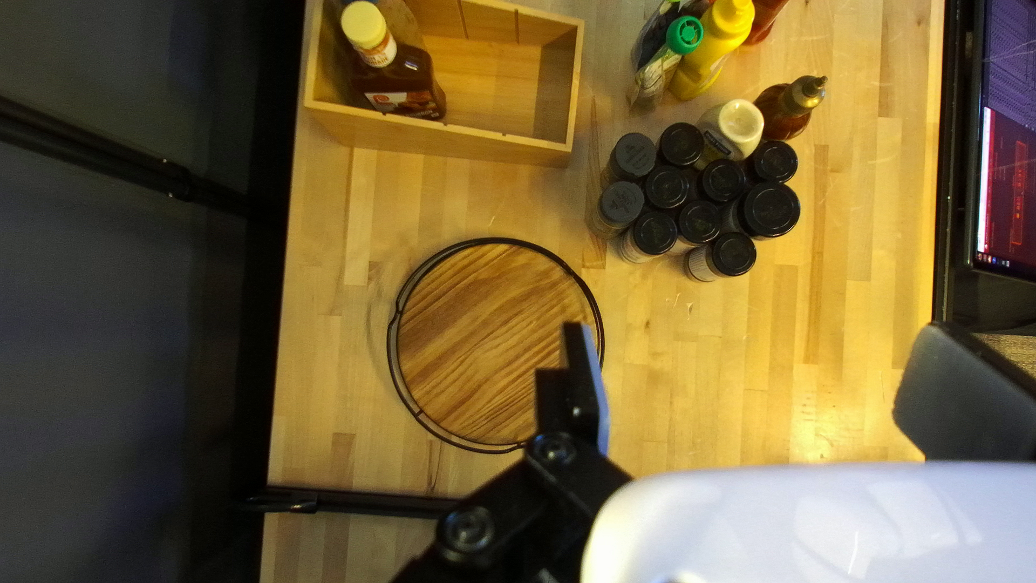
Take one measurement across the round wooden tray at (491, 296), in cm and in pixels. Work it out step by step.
Physical size ≈ 24.5 cm
Opposite edges: (415, 416), (560, 259)
Apparent size = √((560 - 415)² + (416 - 259)²) = 214 px
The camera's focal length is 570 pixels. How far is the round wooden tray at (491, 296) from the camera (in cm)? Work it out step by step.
Depth = focal length · physical size / apparent size = 570 · 24.5 / 214 = 65.3 cm
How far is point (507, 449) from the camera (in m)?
0.65
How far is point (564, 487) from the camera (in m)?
0.10
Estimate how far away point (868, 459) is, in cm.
66.4
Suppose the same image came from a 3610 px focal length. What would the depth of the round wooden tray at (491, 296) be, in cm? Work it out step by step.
Depth = focal length · physical size / apparent size = 3610 · 24.5 / 214 = 413.3 cm
